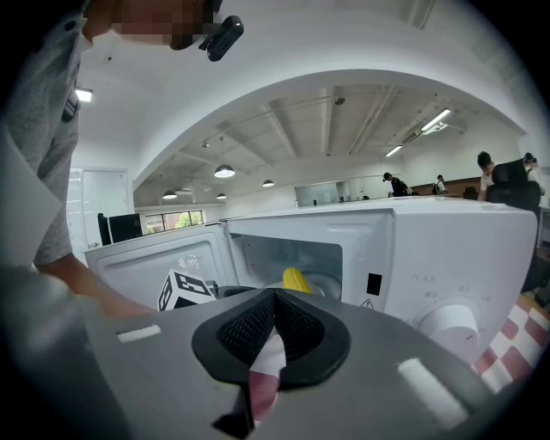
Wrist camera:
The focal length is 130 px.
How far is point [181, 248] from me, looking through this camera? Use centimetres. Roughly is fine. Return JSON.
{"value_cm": 25}
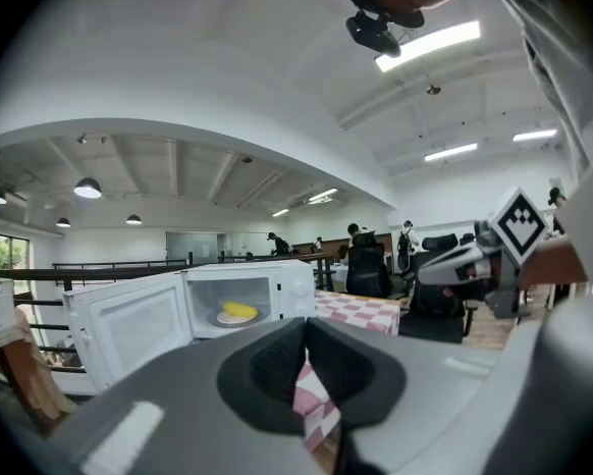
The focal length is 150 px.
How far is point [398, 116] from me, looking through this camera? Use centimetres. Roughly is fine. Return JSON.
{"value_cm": 237}
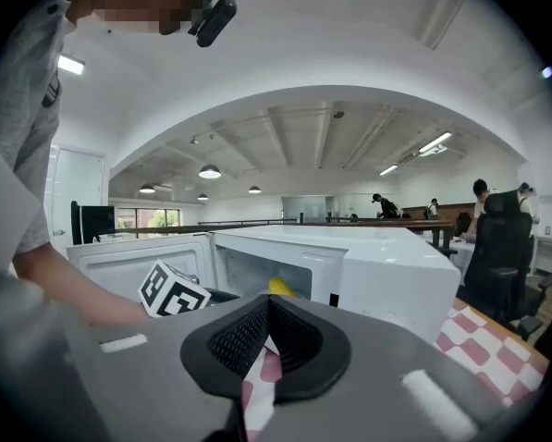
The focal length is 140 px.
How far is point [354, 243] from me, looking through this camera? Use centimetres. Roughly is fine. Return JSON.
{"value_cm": 14}
